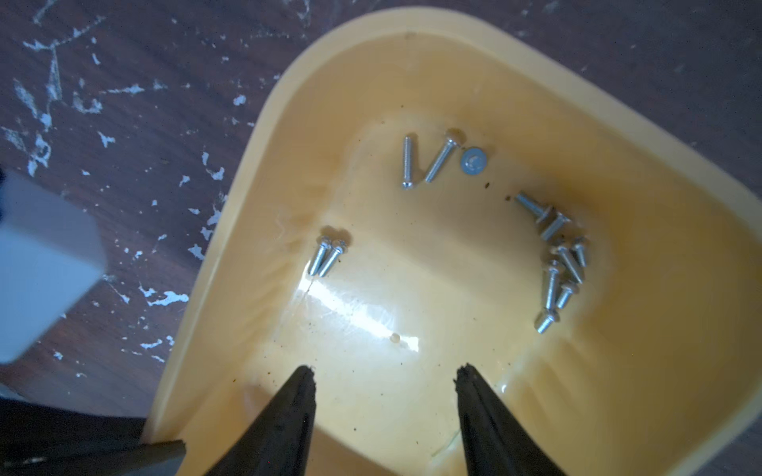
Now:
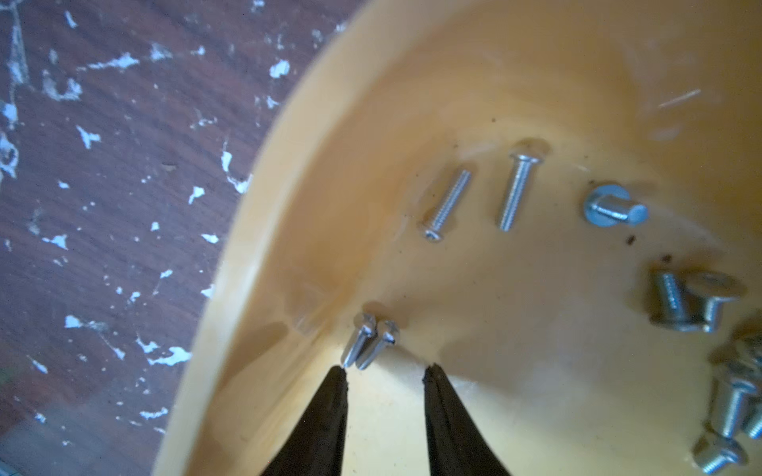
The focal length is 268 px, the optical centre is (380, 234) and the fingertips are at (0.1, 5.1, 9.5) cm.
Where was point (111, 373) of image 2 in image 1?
[118, 314]
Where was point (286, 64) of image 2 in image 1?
[243, 97]
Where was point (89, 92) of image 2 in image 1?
[108, 108]
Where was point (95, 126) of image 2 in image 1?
[111, 132]
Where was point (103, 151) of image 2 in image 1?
[117, 149]
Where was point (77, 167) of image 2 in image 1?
[97, 160]
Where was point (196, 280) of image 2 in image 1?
[184, 241]
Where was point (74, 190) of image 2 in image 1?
[93, 176]
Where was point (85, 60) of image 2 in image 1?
[105, 87]
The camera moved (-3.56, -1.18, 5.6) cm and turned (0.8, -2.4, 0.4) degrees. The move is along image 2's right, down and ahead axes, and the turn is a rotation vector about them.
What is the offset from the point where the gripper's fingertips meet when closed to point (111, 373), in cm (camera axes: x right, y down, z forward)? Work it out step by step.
In image 1: (118, 314)
Lens distortion: small
Corrected for the turn = (118, 314) rotated by (-0.8, 2.4, -0.4) degrees = (139, 317)
Disparity in y = 317 - 373 = -56 px
Pixels from centre = 317 - 234 = 83 px
Depth = (focal length × move down - pixels from centre × move ahead) / disparity = (268 × (-1.18) - 83 × 5.6) / (-56) = (-316.24 - 464.8) / (-56) = -781.04 / (-56) = 13.9 cm
Right of the camera ≈ -14.0 cm
Down from the camera ≈ 6.8 cm
From the fingertips = (right, down, depth) - fingertips = (-14.0, 6.8, 13.9) - (0.1, 5.1, 9.5) = (-14.1, 1.7, 4.4) cm
Between the fingers? no
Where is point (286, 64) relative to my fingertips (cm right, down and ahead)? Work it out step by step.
In image 1: (243, 97)
Lens distortion: small, but non-square pixels can throw off triangulation
Estimated depth ≈ 9.2 cm
Right of the camera ≈ -3.2 cm
Down from the camera ≈ -5.4 cm
From the fingertips = (right, down, depth) - fingertips = (-3.2, -5.4, 9.2) - (0.1, 5.1, 9.5) = (-3.3, -10.5, -0.3) cm
Between the fingers? no
